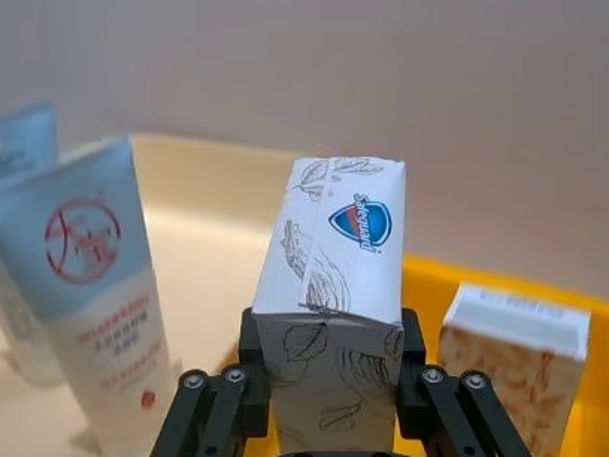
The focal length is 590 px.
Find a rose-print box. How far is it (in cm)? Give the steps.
Location: (523, 341)
Opposite edges: (439, 360), (575, 395)
Span in pixels = sqrt((575 - 439)**2 + (395 - 360)**2) = 140 px
Physical span ~ 6.0 cm
Distance = focal length * physical span / span in pixels = 590 * 6.0 / 140 = 25.3 cm
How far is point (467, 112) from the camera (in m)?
0.404
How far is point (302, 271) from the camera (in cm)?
14.8
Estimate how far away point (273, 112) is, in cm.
47.9
